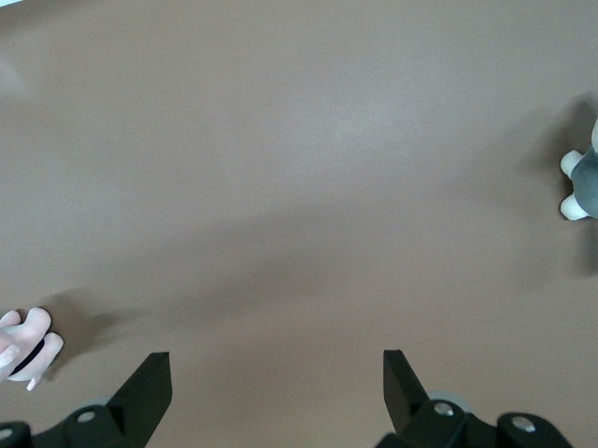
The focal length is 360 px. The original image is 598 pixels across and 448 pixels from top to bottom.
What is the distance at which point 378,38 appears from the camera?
560 millimetres

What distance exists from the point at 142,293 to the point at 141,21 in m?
0.456

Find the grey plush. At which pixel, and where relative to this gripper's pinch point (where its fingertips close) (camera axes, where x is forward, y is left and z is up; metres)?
(584,182), offset (0.372, -0.435, 0.124)

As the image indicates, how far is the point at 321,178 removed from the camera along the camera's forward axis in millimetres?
603

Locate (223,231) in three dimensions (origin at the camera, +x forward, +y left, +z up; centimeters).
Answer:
(62.5, 13.3, -1.1)

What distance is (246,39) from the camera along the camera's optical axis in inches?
22.36

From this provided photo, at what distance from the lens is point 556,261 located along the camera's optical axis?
61.0cm

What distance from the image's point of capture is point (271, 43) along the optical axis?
0.568m

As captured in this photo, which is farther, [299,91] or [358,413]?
[358,413]

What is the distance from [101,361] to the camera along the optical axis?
67.4cm

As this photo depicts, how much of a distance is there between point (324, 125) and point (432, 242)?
0.267 meters

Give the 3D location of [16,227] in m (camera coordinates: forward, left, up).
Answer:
(0.635, 0.505, -0.003)

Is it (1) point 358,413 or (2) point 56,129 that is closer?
(2) point 56,129

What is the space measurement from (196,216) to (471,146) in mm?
471

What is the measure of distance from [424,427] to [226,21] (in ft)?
2.028

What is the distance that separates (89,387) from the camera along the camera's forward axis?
2.247 feet

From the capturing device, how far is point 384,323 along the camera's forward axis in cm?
64.2

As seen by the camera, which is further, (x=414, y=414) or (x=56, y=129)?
(x=56, y=129)
